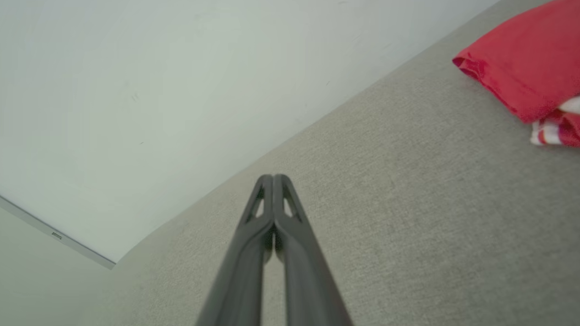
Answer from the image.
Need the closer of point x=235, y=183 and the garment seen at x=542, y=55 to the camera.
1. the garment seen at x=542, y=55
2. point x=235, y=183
1
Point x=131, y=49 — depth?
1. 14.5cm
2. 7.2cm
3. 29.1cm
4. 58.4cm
4
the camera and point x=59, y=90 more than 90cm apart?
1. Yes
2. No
2
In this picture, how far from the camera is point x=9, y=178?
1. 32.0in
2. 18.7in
1
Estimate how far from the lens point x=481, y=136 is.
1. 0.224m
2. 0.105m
1
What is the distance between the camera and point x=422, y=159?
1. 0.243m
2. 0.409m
1
